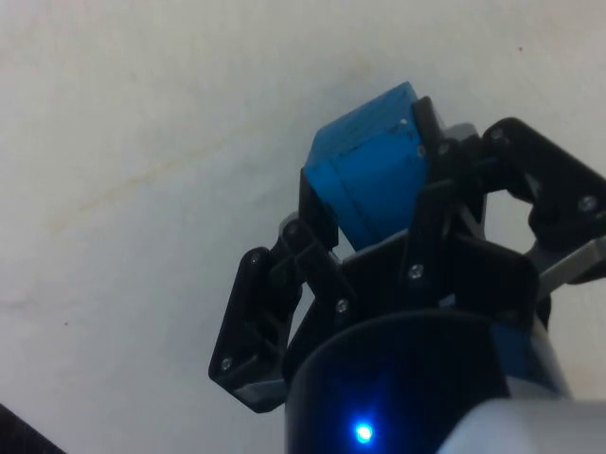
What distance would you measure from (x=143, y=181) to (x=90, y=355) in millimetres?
219

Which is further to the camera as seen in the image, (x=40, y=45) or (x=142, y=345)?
(x=142, y=345)

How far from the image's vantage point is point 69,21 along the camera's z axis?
1.254ft

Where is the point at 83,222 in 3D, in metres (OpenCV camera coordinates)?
(-0.182, -0.012, 0.477)

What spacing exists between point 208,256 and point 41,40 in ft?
0.658

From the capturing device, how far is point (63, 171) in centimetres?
45.0

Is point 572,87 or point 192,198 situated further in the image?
point 192,198

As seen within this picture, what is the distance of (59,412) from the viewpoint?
630mm

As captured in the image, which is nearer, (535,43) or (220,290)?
(535,43)

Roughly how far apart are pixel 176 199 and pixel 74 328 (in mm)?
193

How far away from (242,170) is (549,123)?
216 mm

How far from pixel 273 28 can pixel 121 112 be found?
0.419 ft

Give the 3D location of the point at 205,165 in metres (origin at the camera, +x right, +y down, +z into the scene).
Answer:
(-0.074, -0.054, 0.433)

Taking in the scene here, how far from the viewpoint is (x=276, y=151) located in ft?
1.378

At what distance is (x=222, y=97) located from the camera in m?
0.401

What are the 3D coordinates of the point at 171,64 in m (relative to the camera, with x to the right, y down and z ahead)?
(-0.090, -0.117, 0.391)

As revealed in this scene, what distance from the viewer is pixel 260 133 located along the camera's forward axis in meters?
0.413

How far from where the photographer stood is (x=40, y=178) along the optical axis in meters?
0.456

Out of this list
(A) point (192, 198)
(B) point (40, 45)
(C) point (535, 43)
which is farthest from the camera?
(A) point (192, 198)

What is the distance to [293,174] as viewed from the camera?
42.9 centimetres

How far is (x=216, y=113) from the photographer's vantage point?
16.07 inches

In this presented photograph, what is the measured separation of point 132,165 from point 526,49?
288 mm

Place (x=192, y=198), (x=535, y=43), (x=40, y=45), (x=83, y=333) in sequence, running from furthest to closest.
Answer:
(x=83, y=333), (x=192, y=198), (x=40, y=45), (x=535, y=43)
